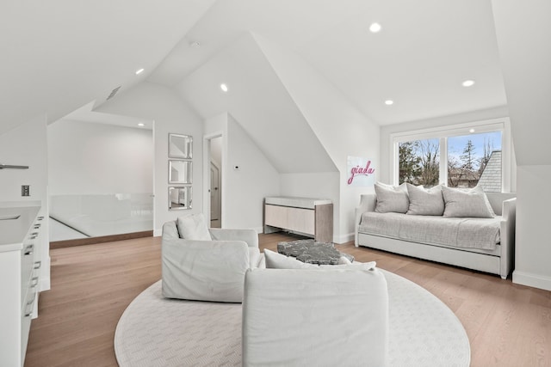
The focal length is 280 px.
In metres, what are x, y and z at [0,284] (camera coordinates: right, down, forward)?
(-1.15, 0.43, 1.17)

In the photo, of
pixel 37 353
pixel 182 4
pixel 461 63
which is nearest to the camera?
pixel 37 353

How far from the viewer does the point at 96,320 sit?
2117 mm

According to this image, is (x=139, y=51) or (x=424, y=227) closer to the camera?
(x=139, y=51)

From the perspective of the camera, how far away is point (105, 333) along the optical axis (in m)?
1.94

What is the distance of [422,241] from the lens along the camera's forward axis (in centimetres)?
366

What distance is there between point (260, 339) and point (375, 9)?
3116 mm

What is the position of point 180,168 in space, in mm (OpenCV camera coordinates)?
(-1900, -309, 5590)

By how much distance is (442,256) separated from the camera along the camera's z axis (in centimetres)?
347

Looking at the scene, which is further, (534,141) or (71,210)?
(71,210)

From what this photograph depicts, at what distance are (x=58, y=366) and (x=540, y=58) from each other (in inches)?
147

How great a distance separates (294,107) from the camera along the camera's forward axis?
4.03m

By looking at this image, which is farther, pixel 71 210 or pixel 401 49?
pixel 71 210

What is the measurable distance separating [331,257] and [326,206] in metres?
1.97

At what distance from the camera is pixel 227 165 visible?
5.14 meters

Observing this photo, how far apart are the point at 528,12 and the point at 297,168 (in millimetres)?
3772

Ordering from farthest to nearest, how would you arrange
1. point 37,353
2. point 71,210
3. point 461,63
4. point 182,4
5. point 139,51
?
point 71,210
point 461,63
point 139,51
point 182,4
point 37,353

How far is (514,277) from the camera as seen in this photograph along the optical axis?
2877mm

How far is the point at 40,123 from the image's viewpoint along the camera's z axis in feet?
8.95

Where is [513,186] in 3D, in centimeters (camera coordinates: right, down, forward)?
(331, 4, 389)

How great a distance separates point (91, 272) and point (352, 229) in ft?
12.6

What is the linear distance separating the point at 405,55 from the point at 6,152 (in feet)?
14.1

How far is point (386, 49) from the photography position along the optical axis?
3.34 meters
